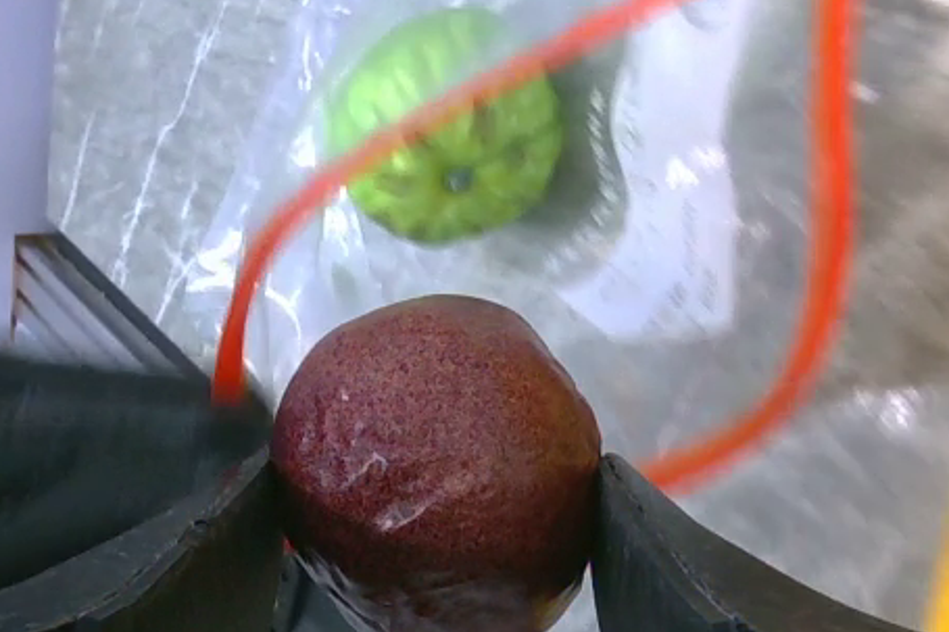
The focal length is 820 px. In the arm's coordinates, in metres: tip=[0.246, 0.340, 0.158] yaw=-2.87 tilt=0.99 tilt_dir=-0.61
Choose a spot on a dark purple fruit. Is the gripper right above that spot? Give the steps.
Dark purple fruit: at (432, 424)
Going straight down, the gripper lands at: (774, 370)
Offset right in the picture ≈ 0.019 m, ignoring height (the point only appears left of the landing spot because of the viewpoint)
Offset up in the picture ≈ 0.016 m, ignoring height (the point only appears below the landing spot because of the viewpoint)
Picture right, in the arm's axes = (cos(yaw), sin(yaw)) = (cos(-2.87), sin(-2.87)) = (-0.963, -0.268)
Picture up, in the arm's axes = (-sin(yaw), cos(yaw)) = (0.268, -0.963)
Move = offset right × picture right + offset up × picture up = 0.019 × (-0.963, -0.268) + 0.016 × (0.268, -0.963) = (-0.014, -0.021) m
Target = tip + move = (0.246, 0.340) + (-0.014, -0.021) = (0.232, 0.319) m
Distance to move = √((-0.014)² + (-0.021)²) = 0.025 m
Lined up (within 0.02 m)? 0.025 ≥ 0.02, so no
